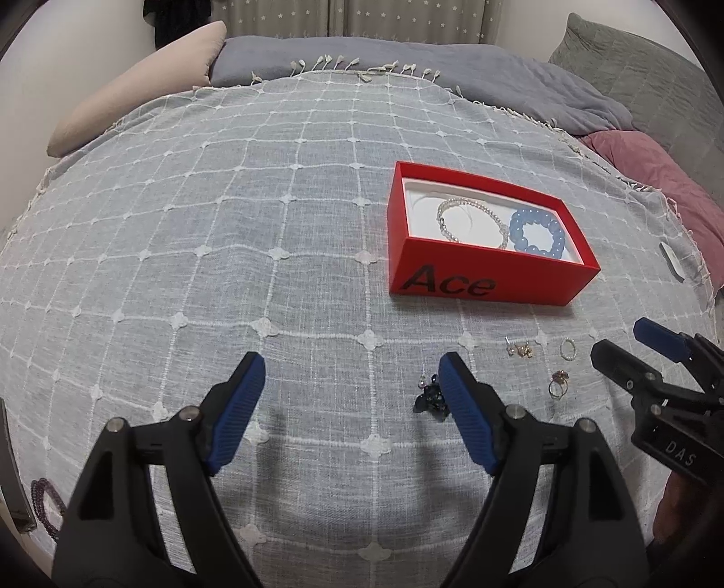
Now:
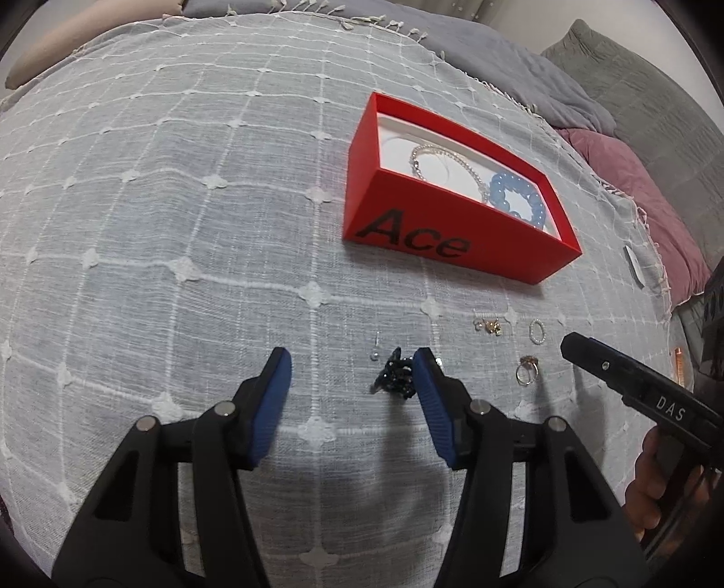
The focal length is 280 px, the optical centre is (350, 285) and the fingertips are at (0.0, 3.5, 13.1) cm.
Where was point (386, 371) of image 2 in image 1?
[430, 396]
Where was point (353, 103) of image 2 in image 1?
[384, 164]
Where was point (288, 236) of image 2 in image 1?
[345, 295]
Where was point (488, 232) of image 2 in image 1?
[509, 270]
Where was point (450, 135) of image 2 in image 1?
[470, 185]
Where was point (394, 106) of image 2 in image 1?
[418, 170]
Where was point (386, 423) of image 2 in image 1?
[432, 438]
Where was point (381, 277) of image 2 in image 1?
[423, 320]
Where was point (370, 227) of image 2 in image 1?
[410, 281]
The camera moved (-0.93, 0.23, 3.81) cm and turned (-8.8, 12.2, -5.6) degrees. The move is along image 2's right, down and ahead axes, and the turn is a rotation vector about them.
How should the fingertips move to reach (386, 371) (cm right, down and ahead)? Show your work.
Match in image 1: (430, 396)
Lens distortion: too large to triangulate
Depth ≈ 13.2 cm
Right of the camera ≈ 1.8 cm
Down from the camera ≈ 4.3 cm
From the fingertips = (right, down, depth) - fingertips = (1.8, 4.3, 13.2) - (0.0, 3.5, 13.1) = (1.8, 0.8, 0.1) cm
Between the fingers? yes
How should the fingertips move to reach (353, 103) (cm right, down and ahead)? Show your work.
Match in image 1: (384, 164)
Lens distortion: too large to triangulate
Depth ≈ 24.7 cm
Right of the camera ≈ 0.3 cm
Down from the camera ≈ -19.0 cm
From the fingertips = (right, down, depth) - fingertips = (0.3, -19.0, 24.7) - (0.0, 3.5, 13.1) = (0.3, -22.5, 11.6) cm
Between the fingers? no
